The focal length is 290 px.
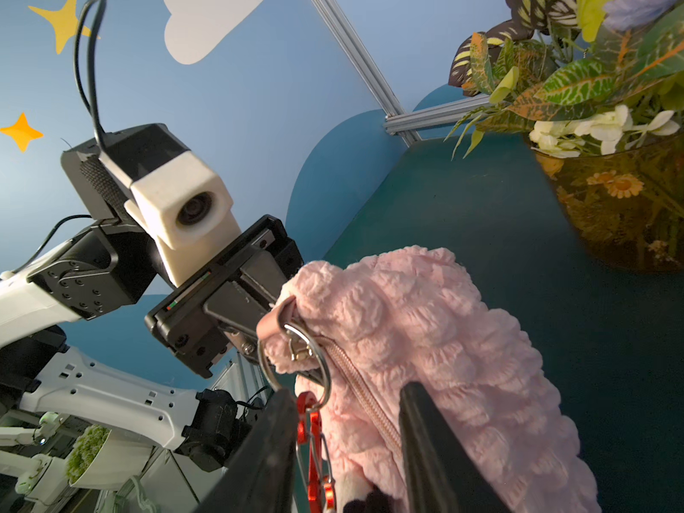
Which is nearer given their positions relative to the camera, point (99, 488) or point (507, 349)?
point (507, 349)

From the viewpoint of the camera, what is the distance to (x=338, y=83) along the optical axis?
0.774m

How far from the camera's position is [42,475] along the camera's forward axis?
3.413 feet

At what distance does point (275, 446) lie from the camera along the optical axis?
0.073m

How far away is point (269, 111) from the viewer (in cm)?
71.5

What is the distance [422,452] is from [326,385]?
72mm

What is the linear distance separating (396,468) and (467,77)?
41.7 centimetres

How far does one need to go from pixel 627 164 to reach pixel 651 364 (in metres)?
0.171

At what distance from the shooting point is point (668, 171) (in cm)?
23.3

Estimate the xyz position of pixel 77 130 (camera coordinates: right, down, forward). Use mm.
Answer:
(-547, -243, 573)

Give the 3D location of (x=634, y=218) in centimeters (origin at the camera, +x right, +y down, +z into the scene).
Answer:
(28.0, -3.4, 27.7)

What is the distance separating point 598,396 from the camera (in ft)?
0.921

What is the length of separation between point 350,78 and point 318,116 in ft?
0.461

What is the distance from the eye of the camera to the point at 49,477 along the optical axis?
1.039 meters

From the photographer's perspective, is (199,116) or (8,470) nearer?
(199,116)

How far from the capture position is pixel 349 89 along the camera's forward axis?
792mm

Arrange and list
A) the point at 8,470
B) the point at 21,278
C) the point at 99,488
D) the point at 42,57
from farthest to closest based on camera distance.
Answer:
the point at 8,470, the point at 99,488, the point at 42,57, the point at 21,278
